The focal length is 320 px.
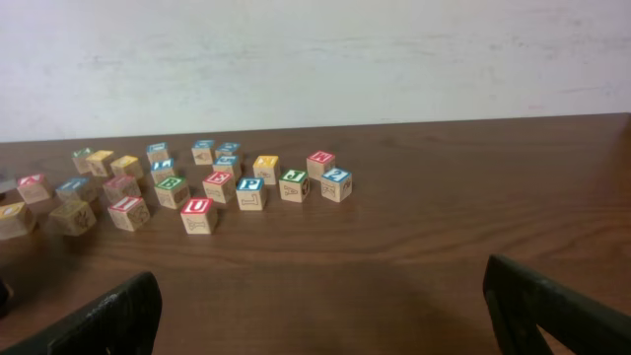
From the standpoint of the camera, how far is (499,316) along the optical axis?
0.276ft

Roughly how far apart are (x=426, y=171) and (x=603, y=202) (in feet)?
0.670

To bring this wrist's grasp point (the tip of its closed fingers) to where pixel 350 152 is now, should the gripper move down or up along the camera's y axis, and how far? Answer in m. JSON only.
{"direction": "up", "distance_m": 0.073}

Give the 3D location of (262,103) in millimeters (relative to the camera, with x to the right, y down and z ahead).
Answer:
(-93, -137, 603)

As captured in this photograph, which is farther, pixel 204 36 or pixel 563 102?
pixel 563 102

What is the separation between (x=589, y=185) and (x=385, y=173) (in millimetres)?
256

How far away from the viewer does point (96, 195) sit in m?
0.453

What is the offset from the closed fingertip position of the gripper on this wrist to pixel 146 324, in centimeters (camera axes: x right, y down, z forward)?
(-4.3, 0.4, -1.2)

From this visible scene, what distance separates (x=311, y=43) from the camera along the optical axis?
0.545 metres

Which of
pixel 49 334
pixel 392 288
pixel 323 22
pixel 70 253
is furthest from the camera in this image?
pixel 323 22

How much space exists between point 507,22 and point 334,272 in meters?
0.503

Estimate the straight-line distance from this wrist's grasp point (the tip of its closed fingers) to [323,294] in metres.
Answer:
0.211

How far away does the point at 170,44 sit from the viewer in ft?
1.811

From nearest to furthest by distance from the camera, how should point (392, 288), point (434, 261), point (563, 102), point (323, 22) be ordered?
point (392, 288)
point (434, 261)
point (323, 22)
point (563, 102)

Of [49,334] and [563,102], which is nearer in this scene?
[49,334]

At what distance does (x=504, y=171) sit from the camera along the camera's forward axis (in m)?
0.449

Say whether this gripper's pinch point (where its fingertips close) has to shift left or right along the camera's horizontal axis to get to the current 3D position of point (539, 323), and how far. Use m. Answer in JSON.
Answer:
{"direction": "right", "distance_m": 0.050}

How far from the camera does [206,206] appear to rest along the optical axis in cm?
36.7

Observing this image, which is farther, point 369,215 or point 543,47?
point 543,47

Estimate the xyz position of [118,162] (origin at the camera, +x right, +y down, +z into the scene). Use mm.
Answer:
(-292, -21, 480)

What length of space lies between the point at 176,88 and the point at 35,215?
29.9 cm

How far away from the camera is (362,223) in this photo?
372 millimetres

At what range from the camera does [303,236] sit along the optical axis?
0.360m

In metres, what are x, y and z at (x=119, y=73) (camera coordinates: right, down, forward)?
(-0.352, -0.187, 0.580)

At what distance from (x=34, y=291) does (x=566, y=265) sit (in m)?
0.520

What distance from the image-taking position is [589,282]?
0.283 metres

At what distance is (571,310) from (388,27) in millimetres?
545
